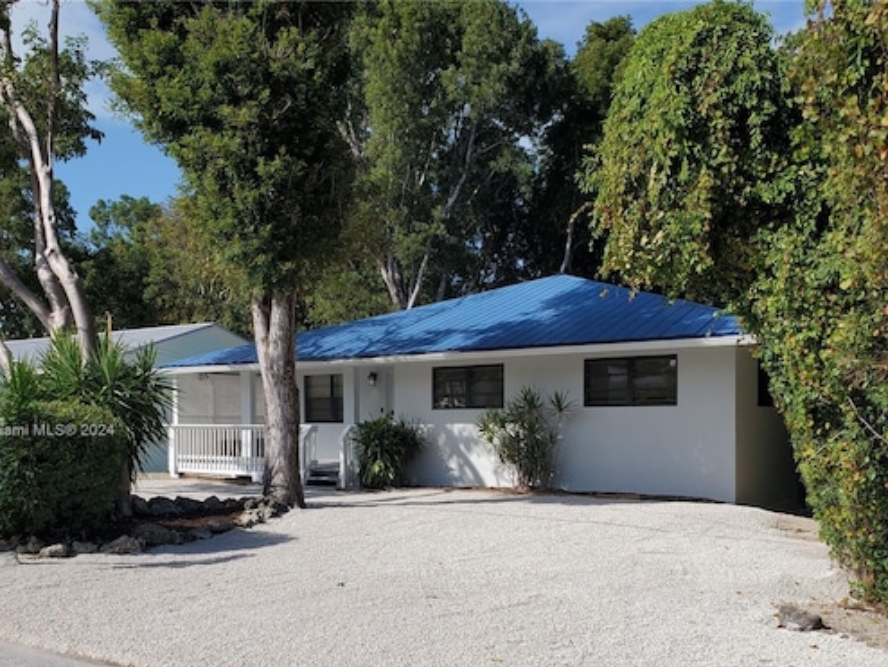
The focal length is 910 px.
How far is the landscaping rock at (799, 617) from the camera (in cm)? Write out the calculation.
Edge pixels: (775, 615), (824, 625)
Actual size ≈ 37.1 cm
Size in pixels = √((824 - 775)² + (625 - 615)²) = 50 px
Depth = focal length × actual size / size in pixels = 910 × 37.1 / 50 = 675.2 cm
